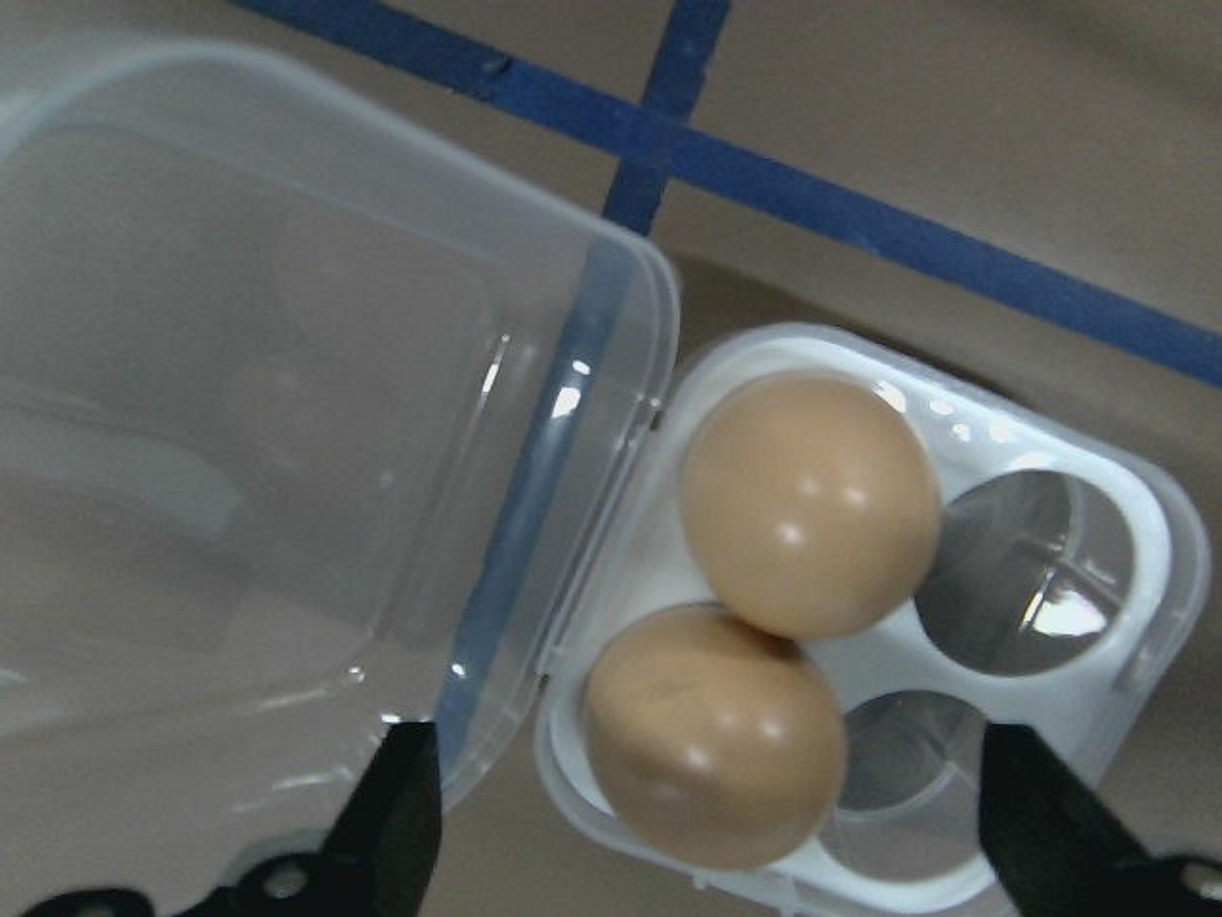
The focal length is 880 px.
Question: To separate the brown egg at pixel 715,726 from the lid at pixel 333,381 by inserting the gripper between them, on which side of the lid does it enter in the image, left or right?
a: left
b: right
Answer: b: right

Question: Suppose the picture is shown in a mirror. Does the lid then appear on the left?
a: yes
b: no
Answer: b: no

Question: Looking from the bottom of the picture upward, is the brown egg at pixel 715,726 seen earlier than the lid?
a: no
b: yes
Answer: b: yes

